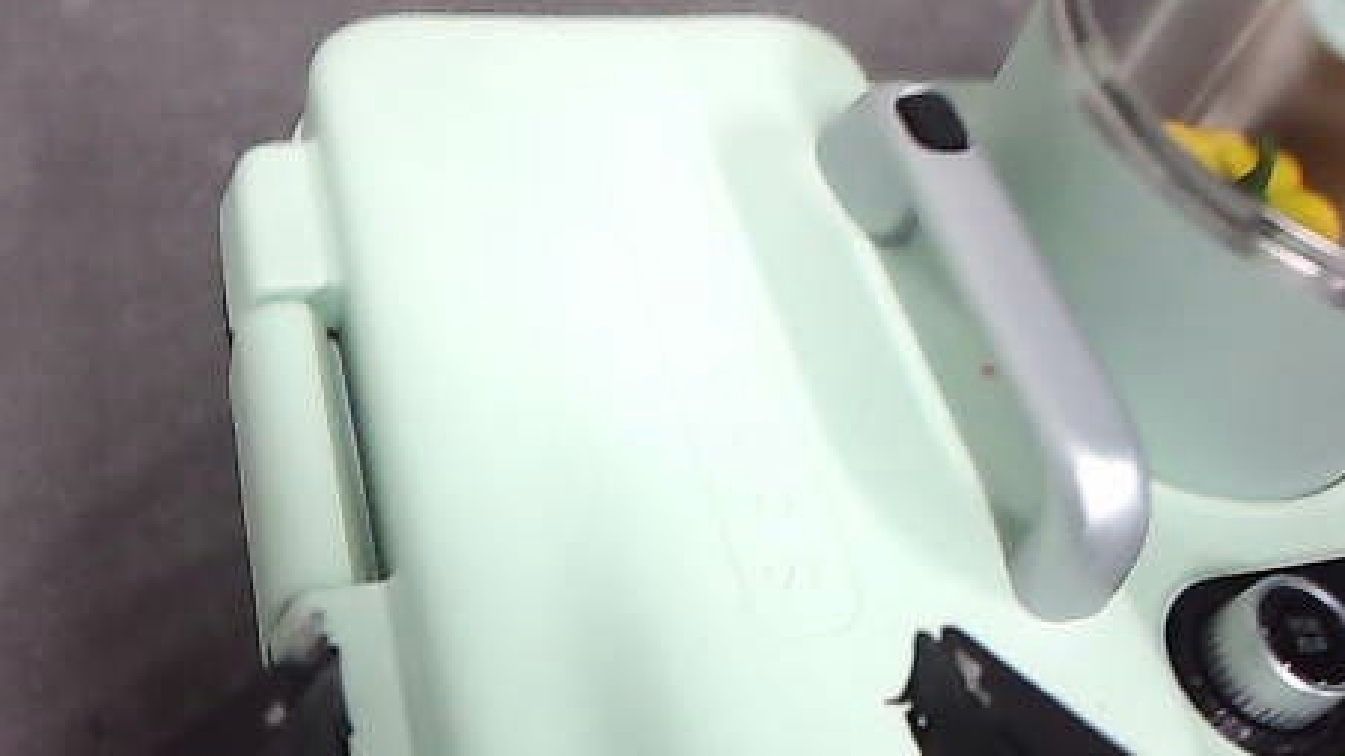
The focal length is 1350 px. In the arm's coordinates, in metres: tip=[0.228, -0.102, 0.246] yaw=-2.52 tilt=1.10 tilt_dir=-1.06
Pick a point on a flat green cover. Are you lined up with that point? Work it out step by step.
Flat green cover: at (587, 501)
Where the gripper would land if lowered vertically: below the picture
Gap right in the picture: about 0.015 m
Gap up in the picture: about 0.111 m
Picture right, in the arm's axes = (cos(yaw), sin(yaw)) = (cos(-2.52), sin(-2.52)) = (-0.813, -0.582)
Picture up, in the arm's axes = (-sin(yaw), cos(yaw)) = (0.582, -0.813)
Move = gap right * picture right + gap up * picture up = 0.015 * (-0.813, -0.582) + 0.111 * (0.582, -0.813) = (0.052, -0.099) m
New position = tip + move = (0.228, -0.102) + (0.052, -0.099) = (0.280, -0.201) m
Distance to move = sqrt(0.052^2 + (-0.099)^2) = 0.112 m
Lined up (within 0.02 m)? 0.112 >= 0.02, so no
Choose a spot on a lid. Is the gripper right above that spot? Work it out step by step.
Lid: at (1328, 55)
Where the gripper would land if lowered vertically: below the picture
Gap right in the picture: about 0.190 m
Gap up in the picture: about 0.226 m
Picture right, in the arm's axes = (cos(yaw), sin(yaw)) = (cos(-2.52), sin(-2.52)) = (-0.813, -0.582)
Picture up, in the arm's axes = (-sin(yaw), cos(yaw)) = (0.582, -0.813)
Move = gap right * picture right + gap up * picture up = 0.190 * (-0.813, -0.582) + 0.226 * (0.582, -0.813) = (-0.023, -0.294) m
New position = tip + move = (0.228, -0.102) + (-0.023, -0.294) = (0.205, -0.396) m
Distance to move = sqrt((-0.023)^2 + (-0.294)^2) = 0.295 m
Lined up (within 0.02 m)? 0.295 >= 0.02, so no
